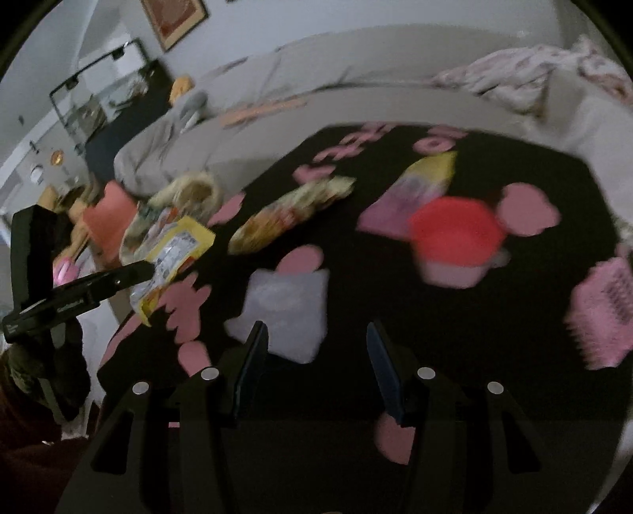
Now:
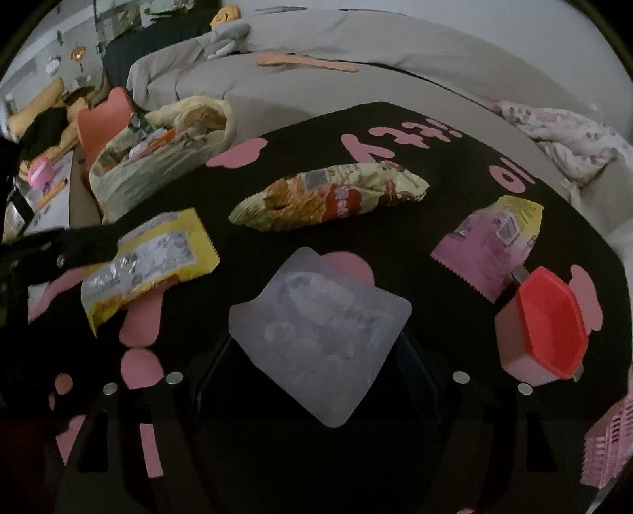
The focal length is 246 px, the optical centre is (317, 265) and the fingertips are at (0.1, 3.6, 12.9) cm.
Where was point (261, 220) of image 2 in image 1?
[244, 244]
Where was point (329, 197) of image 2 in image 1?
[279, 217]
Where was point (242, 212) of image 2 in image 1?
[232, 244]
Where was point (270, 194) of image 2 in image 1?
[245, 228]
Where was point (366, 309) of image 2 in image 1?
[304, 289]
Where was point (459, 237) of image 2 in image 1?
[373, 208]
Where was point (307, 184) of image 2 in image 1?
[267, 213]
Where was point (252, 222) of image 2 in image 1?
[240, 248]
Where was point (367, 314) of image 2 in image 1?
[306, 292]
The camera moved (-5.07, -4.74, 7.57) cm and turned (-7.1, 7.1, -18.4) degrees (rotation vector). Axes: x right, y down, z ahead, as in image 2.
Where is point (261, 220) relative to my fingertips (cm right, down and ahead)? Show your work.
Match in image 1: (244, 244)
Lens distortion: small
Corrected for the turn = (244, 244) rotated by (7.1, -7.1, 18.4) degrees = (224, 183)
Disparity in x = 224 − 261 = -37 px
Pixels from centre = 224 − 317 = -93 px
Depth = (focal length × move right − pixels from centre × move ahead) ÷ disparity = (246 × (-5.07) − (-93) × 7.57) ÷ (-37) = (-1247.22 − (-704.01)) ÷ (-37) = -543.21 ÷ (-37) = 14.7 cm
Right of the camera = (x − centre x) × depth ÷ focal length = (261 − 317) × 14.7 ÷ 246 = -3.3 cm
Down from the camera = (y − centre y) × depth ÷ focal length = (220 − 265) × 14.7 ÷ 246 = -2.7 cm
Offset = (right, down, depth) − fingertips = (-3.3, -2.7, 14.7) − (0.1, 3.6, 12.9) = (-3.4, -6.3, 1.8) cm
Is that point where the fingertips would close? no
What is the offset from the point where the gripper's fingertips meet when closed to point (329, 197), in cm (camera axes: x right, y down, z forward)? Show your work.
Match in image 1: (279, 217)
Lens distortion: small
Corrected for the turn = (279, 217) rotated by (7.1, -7.1, 18.4) degrees = (269, 168)
Disparity in x = 269 − 329 = -60 px
Pixels from centre = 269 − 317 = -48 px
Depth = (focal length × move right − pixels from centre × move ahead) ÷ disparity = (246 × (-5.07) − (-48) × 7.57) ÷ (-60) = (-1247.22 − (-363.36)) ÷ (-60) = -883.86 ÷ (-60) = 14.7 cm
Right of the camera = (x − centre x) × depth ÷ focal length = (329 − 317) × 14.7 ÷ 246 = 0.7 cm
Down from the camera = (y − centre y) × depth ÷ focal length = (197 − 265) × 14.7 ÷ 246 = -4.1 cm
Offset = (right, down, depth) − fingertips = (0.7, -4.1, 14.7) − (0.1, 3.6, 12.9) = (0.6, -7.7, 1.8) cm
Is that point where the fingertips would close? no
